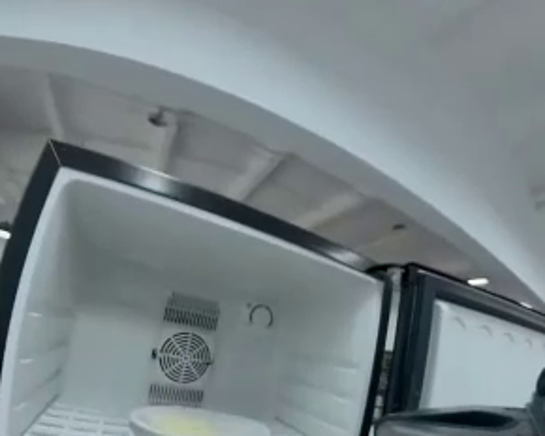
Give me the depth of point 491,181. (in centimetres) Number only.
243
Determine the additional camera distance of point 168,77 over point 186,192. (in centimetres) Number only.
98
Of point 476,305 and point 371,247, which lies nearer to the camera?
point 476,305
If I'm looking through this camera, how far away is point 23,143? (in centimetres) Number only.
258
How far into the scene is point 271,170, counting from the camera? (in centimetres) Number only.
322
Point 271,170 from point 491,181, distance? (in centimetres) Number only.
220
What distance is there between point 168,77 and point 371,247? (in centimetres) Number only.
345
